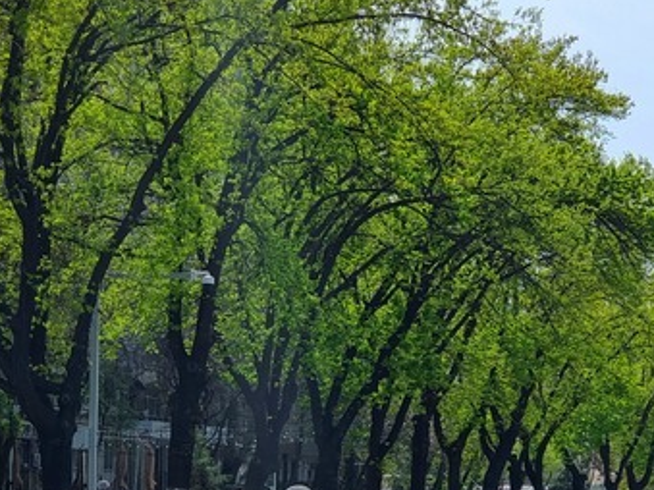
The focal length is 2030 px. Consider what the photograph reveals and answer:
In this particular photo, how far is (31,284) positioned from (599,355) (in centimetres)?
3471

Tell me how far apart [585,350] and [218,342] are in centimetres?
1836

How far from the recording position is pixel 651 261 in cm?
5572

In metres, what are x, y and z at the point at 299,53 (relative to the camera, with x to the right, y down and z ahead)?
(-0.52, -3.73, 39.64)

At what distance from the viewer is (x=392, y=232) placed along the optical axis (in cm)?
5657

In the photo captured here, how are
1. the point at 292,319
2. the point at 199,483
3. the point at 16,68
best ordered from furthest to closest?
the point at 199,483, the point at 292,319, the point at 16,68

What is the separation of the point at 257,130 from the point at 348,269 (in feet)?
41.5

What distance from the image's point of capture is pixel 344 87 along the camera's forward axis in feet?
135

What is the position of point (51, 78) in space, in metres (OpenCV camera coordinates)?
(-5.42, -3.28, 40.22)

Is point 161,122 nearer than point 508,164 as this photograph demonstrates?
Yes

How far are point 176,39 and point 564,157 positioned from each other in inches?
641

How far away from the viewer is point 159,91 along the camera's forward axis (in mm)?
42484

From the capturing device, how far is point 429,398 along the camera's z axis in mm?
67758

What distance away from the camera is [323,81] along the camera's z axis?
4090cm

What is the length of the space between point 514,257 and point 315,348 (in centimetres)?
599

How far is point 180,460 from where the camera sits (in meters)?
46.2

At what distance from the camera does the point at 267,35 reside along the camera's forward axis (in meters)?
38.6

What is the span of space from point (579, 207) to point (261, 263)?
11.3 m

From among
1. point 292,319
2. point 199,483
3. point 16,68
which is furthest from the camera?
point 199,483

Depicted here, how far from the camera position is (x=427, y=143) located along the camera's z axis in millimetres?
41255

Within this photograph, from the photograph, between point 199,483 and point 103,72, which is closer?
point 103,72

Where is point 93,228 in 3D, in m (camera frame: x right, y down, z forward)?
(-4.72, -0.33, 41.25)

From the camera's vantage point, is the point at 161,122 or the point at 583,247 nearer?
the point at 161,122
